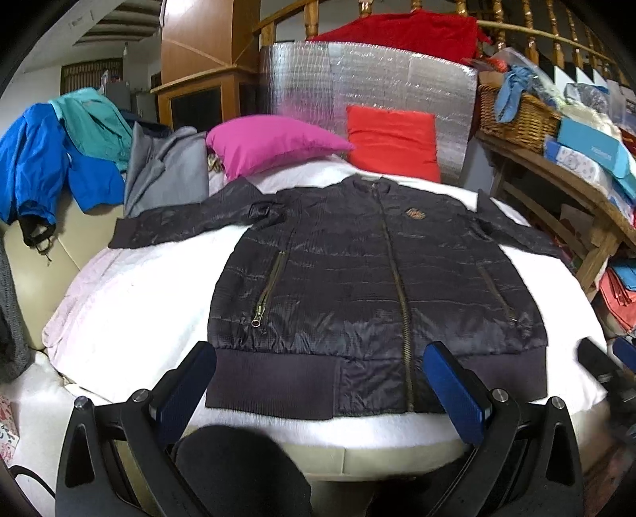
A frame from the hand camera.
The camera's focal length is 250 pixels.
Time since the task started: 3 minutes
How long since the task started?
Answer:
It has been 3 minutes since the task started.
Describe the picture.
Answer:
Two open robot grippers face a dark zip jacket spread out on a white-covered surface, with colourful cushions behind it and clothes and boxes around the sides.
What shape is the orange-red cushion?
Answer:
It is roughly square.
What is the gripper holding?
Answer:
The grippers are open and not holding anything.
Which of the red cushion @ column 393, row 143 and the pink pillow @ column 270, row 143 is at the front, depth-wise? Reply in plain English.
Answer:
It's the pink pillow.
